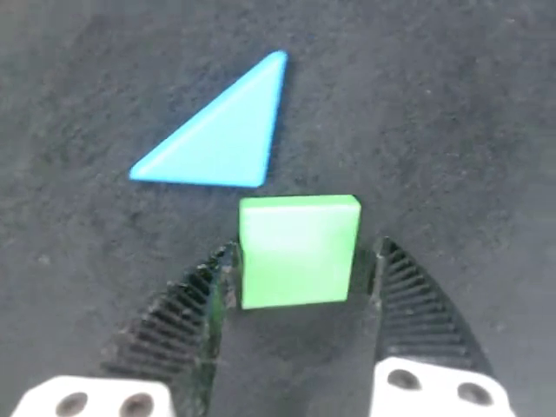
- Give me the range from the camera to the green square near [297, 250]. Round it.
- 12 cm.
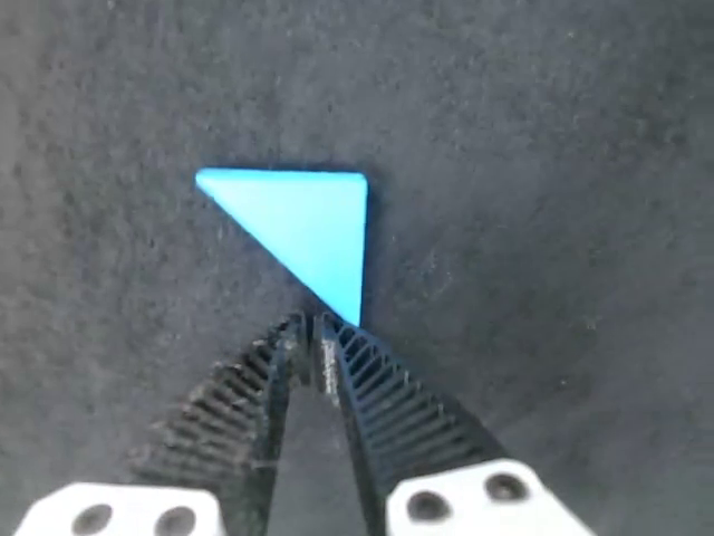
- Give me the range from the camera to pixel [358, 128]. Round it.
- 11 cm.
